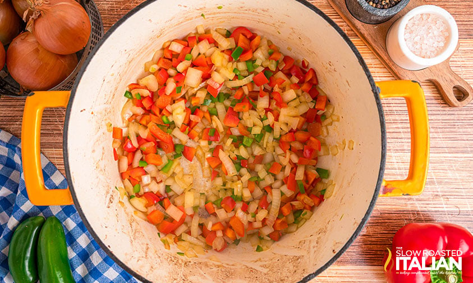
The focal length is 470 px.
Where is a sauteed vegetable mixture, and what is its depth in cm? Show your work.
Location: (224, 142)
Opposite edges: (202, 251), (242, 27)
Size in pixels = √((242 - 202)² + (251 - 27)²) = 228 px
Physical size ≈ 23.4 cm
Depth = focal length · physical size / size in pixels = 470 · 23.4 / 228 = 48.2 cm
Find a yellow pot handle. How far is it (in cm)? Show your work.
Location: (416, 137)
Opposite edges: (407, 80), (412, 195)
Size in pixels = √((412 - 407)² + (195 - 80)²) = 115 px
Physical size ≈ 9.4 cm
Depth = focal length · physical size / size in pixels = 470 · 9.4 / 115 = 38.4 cm
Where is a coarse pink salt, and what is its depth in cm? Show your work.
Location: (426, 35)
Opposite edges: (420, 56), (432, 14)
Size in pixels = √((432 - 420)² + (56 - 14)²) = 44 px
Physical size ≈ 4.4 cm
Depth = focal length · physical size / size in pixels = 470 · 4.4 / 44 = 47.0 cm
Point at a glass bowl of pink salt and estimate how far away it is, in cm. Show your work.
Location: (422, 37)
Opposite edges: (389, 54), (455, 22)
Size in pixels = √((455 - 389)² + (54 - 22)²) = 73 px
Physical size ≈ 7.5 cm
Depth = focal length · physical size / size in pixels = 470 · 7.5 / 73 = 48.3 cm
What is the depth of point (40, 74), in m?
0.432
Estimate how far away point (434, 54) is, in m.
0.470
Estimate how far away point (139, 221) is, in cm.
46.7
